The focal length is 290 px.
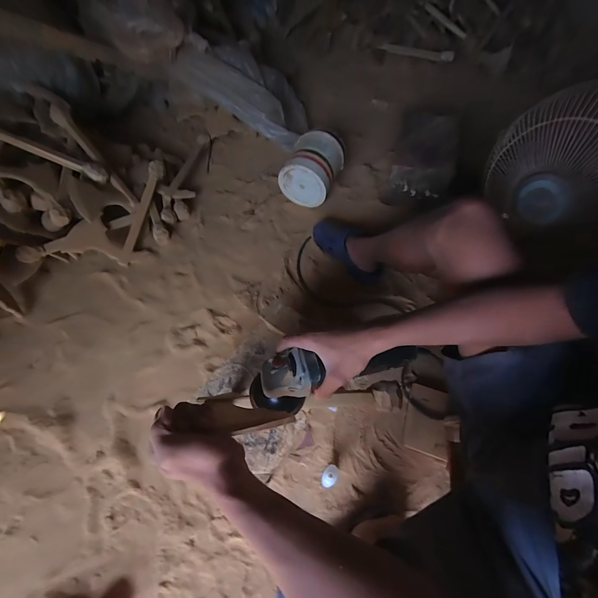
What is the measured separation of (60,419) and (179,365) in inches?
11.14

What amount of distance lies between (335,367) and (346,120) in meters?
1.330

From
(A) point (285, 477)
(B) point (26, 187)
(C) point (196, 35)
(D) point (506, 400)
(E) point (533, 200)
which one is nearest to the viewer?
(D) point (506, 400)

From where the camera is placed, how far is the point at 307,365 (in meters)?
0.415

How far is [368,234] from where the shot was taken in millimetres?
885

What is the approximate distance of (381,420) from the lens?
0.691 m

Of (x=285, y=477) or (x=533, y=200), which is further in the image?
(x=285, y=477)

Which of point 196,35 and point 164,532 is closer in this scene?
point 164,532

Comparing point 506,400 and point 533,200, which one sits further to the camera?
point 533,200

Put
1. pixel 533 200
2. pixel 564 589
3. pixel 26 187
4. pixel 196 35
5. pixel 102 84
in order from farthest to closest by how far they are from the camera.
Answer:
pixel 102 84 > pixel 196 35 > pixel 26 187 > pixel 533 200 > pixel 564 589

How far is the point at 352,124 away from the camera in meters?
1.344

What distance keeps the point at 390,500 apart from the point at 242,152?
47.94 inches

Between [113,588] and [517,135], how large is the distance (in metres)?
1.142

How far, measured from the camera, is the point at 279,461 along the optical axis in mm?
508

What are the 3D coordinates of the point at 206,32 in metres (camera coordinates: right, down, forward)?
(-0.329, -0.945, 1.018)

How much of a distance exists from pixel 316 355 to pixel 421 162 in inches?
30.80

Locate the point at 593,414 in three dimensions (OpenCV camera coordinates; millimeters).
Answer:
(268, 105, 261)

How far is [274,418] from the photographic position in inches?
14.76

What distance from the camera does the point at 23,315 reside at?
2.689 ft

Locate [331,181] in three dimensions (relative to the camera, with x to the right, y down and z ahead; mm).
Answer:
(109, -398, 972)

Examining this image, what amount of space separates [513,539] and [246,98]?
1297 mm

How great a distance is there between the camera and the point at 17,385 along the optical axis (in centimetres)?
71.9

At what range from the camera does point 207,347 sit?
78.4cm
